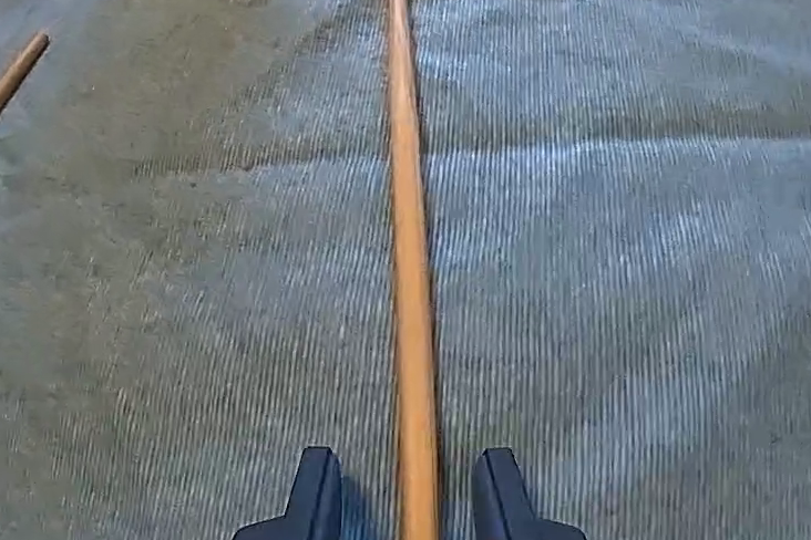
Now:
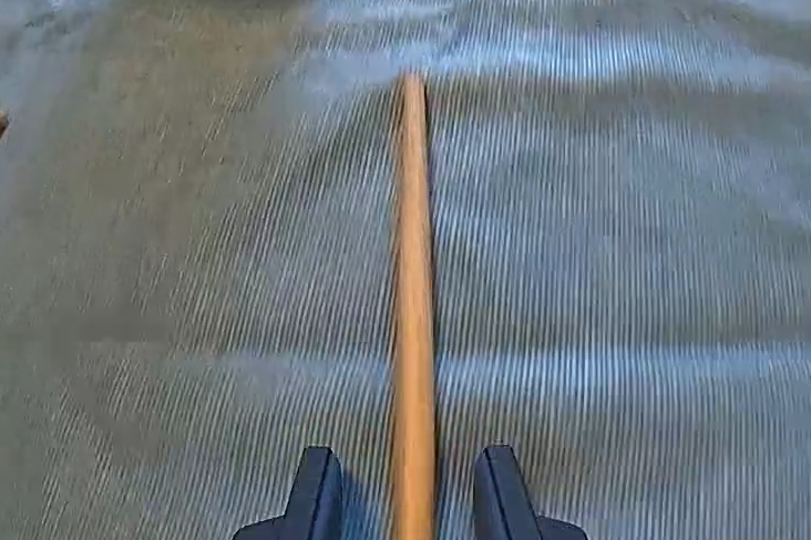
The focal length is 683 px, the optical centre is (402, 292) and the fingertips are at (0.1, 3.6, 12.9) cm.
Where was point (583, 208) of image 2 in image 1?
[542, 46]
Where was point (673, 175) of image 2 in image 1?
[617, 23]
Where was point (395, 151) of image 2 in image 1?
[385, 19]
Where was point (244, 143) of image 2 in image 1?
[260, 26]
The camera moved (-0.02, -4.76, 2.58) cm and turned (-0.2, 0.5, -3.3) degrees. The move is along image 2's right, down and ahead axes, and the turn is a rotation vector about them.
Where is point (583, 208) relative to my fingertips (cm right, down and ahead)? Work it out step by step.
Same point in image 1: (542, 46)
Lens distortion: too large to triangulate
Depth ≈ 15.3 cm
Right of the camera = (x − centre x) × depth ÷ focal length = (583 − 402) × 15.3 ÷ 683 = 4.1 cm
Down from the camera = (y − centre y) × depth ÷ focal length = (208 − 292) × 15.3 ÷ 683 = -1.9 cm
From the fingertips = (right, down, depth) − fingertips = (4.1, -1.9, 15.3) − (0.1, 3.6, 12.9) = (4.0, -5.5, 2.4) cm
Is that point where the fingertips would close? no
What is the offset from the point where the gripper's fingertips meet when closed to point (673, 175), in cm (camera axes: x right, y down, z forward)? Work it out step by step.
Same point in image 1: (617, 23)
Lens distortion: too large to triangulate
Depth ≈ 15.5 cm
Right of the camera ≈ 6.6 cm
Down from the camera ≈ -2.9 cm
From the fingertips = (right, down, depth) − fingertips = (6.6, -2.9, 15.5) − (0.1, 3.6, 12.9) = (6.5, -6.5, 2.6) cm
Is that point where the fingertips would close? no
